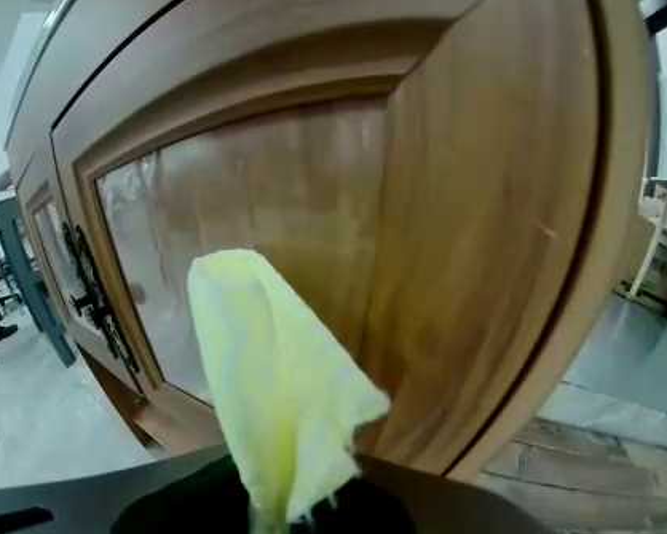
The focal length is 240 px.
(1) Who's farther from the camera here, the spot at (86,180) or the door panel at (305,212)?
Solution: the spot at (86,180)
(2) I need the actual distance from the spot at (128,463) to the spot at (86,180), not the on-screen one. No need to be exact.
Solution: 71 cm
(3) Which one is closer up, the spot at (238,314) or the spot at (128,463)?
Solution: the spot at (238,314)
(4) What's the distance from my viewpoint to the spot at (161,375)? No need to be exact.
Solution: 16 cm
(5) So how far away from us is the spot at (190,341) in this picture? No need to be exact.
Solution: 13 cm
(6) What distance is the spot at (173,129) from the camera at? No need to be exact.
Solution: 8 cm
